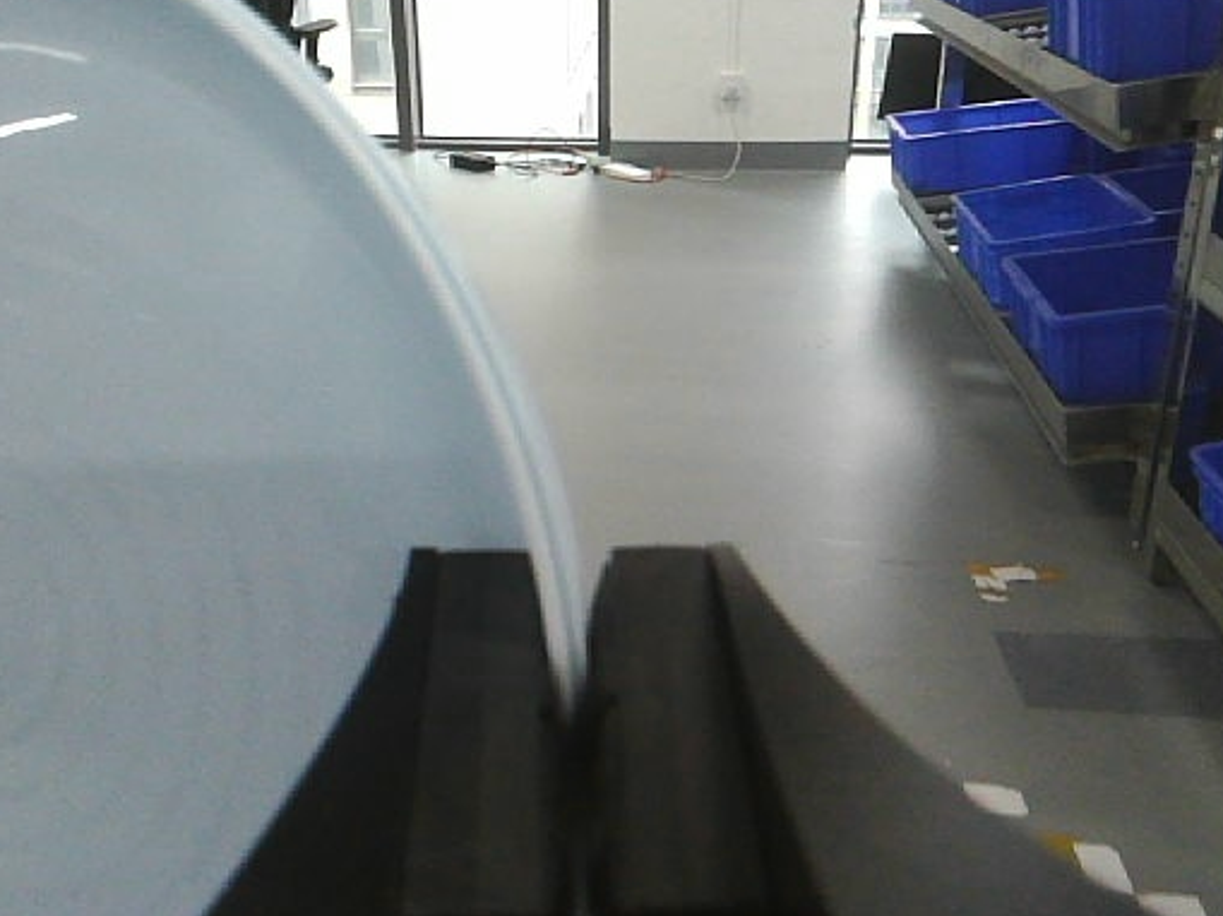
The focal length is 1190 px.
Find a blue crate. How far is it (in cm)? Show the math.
Location: (1065, 210)
Edges: (964, 260), (1113, 186)
Apparent size = √((1113 - 964)² + (260 - 186)²) = 166 px
Actual size ≈ 37.2 cm
Distance = focal length × actual size / apparent size = 1190 × 37.2 / 166 = 266.7 cm
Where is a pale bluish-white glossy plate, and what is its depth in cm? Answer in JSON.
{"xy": [152, 373], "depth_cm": 14.1}
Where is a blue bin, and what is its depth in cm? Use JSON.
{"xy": [1082, 349], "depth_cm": 201.6}
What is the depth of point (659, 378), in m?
2.71
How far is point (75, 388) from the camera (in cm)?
14.3
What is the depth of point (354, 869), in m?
0.07
